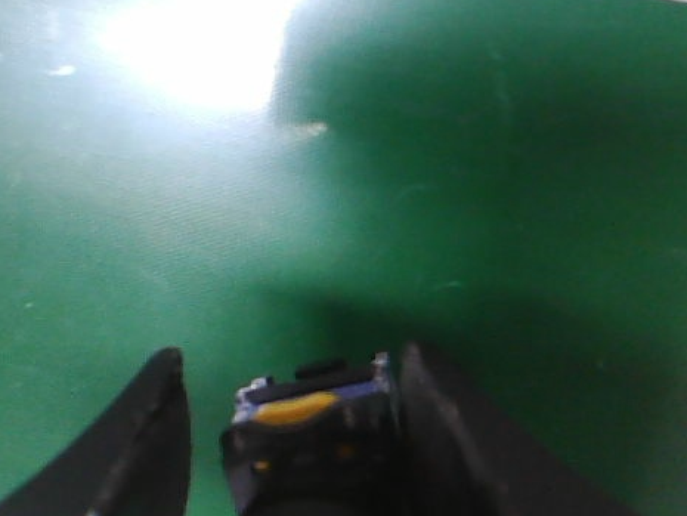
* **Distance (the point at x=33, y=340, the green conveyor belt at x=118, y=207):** 1.5 in
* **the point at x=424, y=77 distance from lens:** 6.2 in
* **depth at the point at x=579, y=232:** 6.5 in
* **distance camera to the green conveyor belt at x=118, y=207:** 6.5 in
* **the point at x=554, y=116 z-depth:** 6.3 in
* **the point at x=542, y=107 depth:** 6.2 in
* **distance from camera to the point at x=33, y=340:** 6.8 in
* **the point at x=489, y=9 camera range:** 6.1 in
